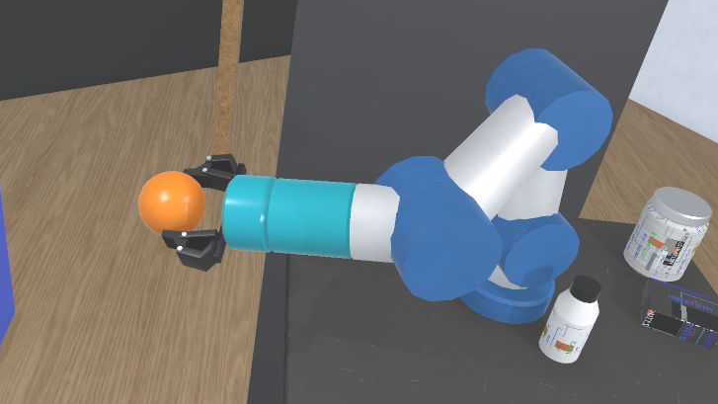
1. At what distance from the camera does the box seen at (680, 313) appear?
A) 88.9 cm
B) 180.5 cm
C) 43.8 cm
A
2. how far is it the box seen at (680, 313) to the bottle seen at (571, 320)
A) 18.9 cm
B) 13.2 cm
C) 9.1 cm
A
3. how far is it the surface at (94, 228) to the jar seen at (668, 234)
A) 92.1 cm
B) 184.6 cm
B
